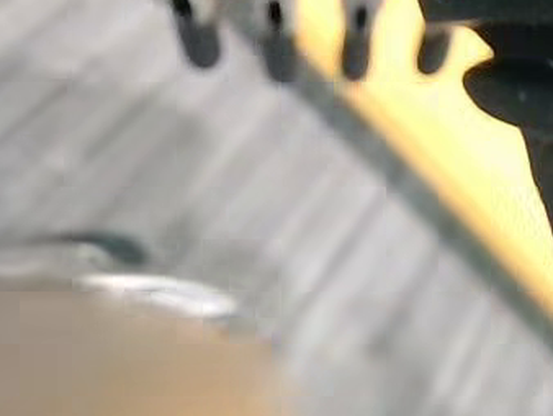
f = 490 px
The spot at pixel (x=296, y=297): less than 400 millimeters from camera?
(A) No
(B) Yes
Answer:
A
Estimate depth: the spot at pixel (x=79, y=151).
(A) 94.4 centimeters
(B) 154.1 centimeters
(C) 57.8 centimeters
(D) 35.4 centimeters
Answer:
C
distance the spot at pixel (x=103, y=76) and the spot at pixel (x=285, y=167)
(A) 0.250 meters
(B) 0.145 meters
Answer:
A
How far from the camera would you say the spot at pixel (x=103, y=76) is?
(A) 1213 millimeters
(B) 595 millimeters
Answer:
B
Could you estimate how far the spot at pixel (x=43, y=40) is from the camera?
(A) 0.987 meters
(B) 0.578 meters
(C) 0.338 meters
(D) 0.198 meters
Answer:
B
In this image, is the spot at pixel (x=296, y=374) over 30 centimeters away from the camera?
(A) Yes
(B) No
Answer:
A
